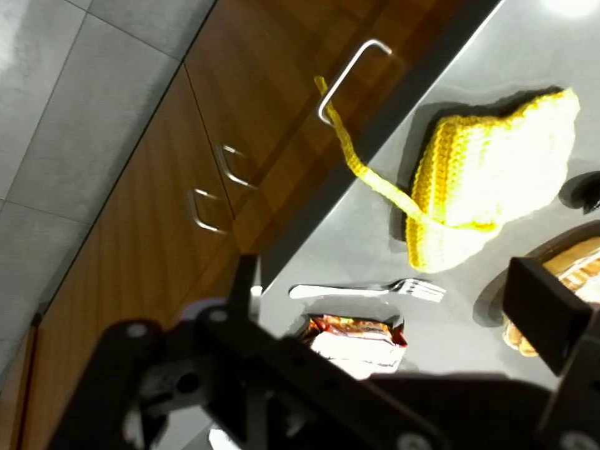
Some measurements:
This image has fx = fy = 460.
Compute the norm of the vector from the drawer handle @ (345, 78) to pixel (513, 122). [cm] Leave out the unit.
20.4
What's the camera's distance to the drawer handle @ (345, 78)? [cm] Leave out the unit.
54.2
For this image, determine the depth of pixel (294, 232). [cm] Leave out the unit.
50.1
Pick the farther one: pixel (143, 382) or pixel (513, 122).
pixel (513, 122)
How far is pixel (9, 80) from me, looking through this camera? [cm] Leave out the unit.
123.4
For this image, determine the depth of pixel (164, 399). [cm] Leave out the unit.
11.1
